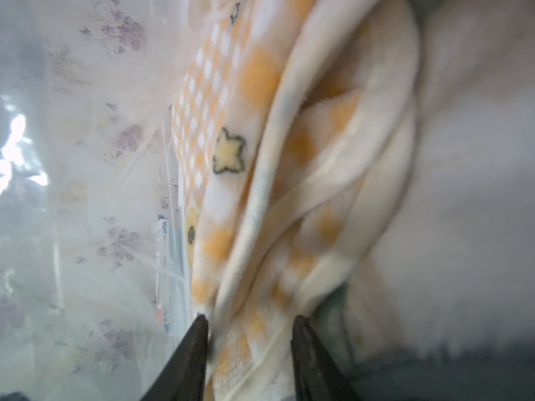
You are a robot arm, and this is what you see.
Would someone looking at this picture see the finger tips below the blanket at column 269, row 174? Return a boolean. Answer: True
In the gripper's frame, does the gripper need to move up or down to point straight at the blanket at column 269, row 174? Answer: Up
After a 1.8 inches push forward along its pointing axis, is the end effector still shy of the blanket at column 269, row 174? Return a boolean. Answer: False
